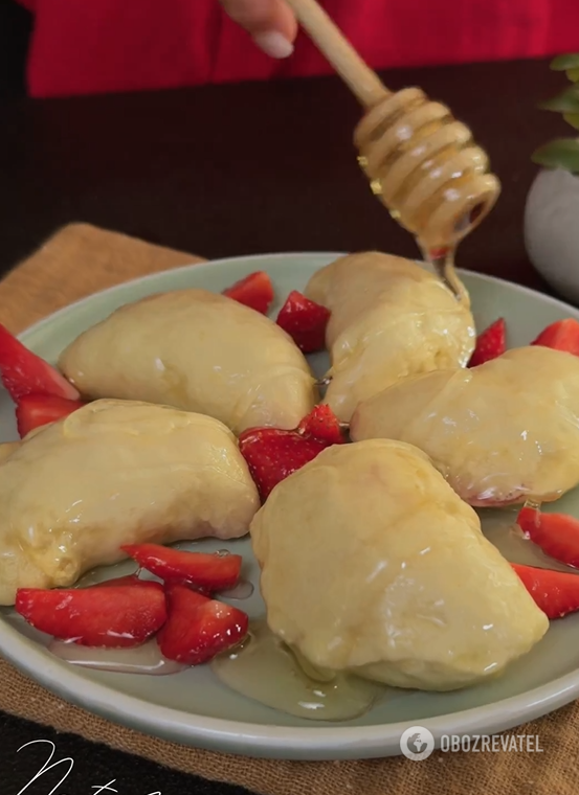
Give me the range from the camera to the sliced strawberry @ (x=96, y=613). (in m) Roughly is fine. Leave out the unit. 0.31
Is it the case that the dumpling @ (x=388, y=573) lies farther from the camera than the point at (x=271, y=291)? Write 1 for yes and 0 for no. 0
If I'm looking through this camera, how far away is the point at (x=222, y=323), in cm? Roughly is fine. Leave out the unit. 40
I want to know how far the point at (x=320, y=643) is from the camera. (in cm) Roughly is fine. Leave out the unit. 30
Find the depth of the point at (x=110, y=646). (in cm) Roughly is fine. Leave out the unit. 31
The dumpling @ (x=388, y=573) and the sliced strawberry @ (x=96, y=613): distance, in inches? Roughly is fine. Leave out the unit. 3
